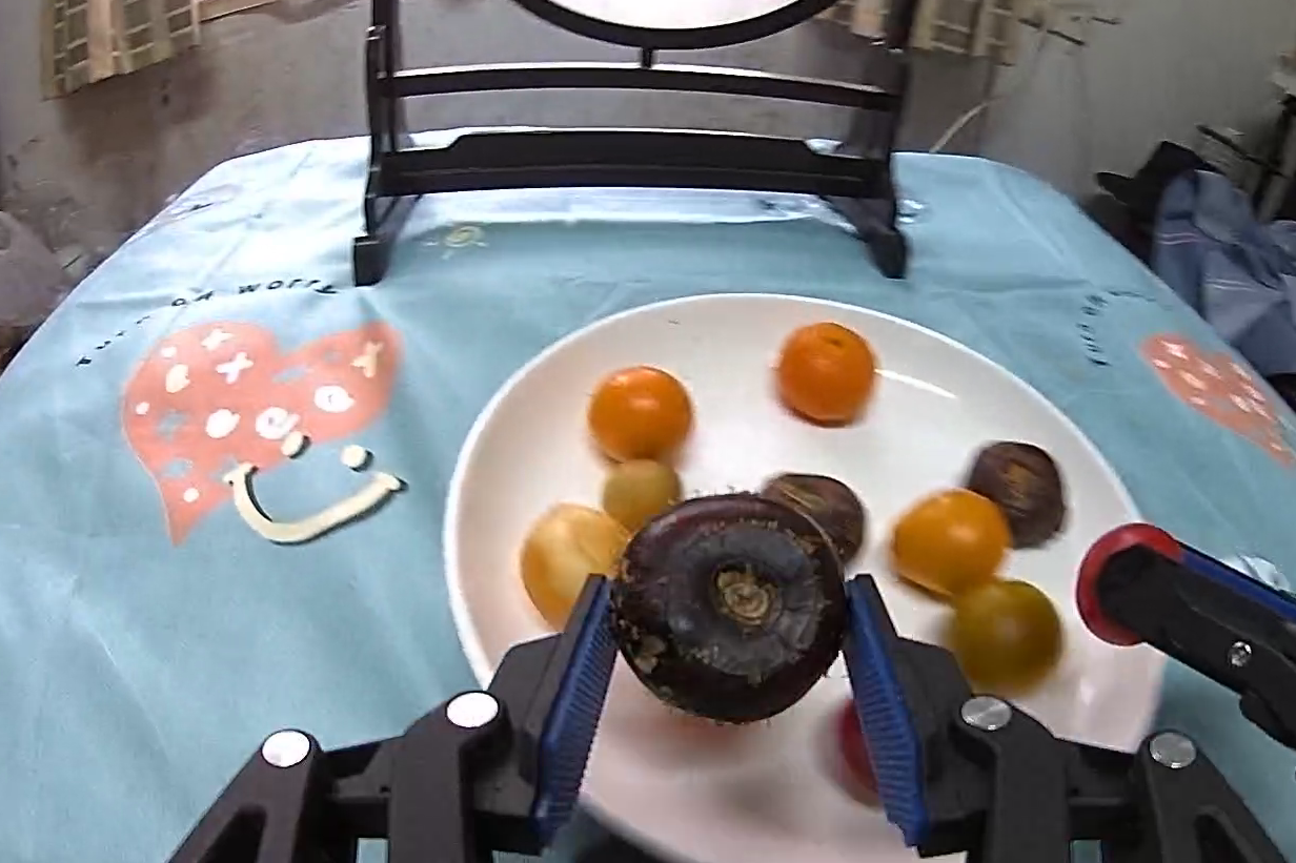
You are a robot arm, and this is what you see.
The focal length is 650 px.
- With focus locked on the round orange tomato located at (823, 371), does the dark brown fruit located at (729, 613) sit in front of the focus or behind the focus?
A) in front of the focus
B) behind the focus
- A
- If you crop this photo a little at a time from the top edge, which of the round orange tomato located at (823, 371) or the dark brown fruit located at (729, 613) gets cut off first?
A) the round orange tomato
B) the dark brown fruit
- A
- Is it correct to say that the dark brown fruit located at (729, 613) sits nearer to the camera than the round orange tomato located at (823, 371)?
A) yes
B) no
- A
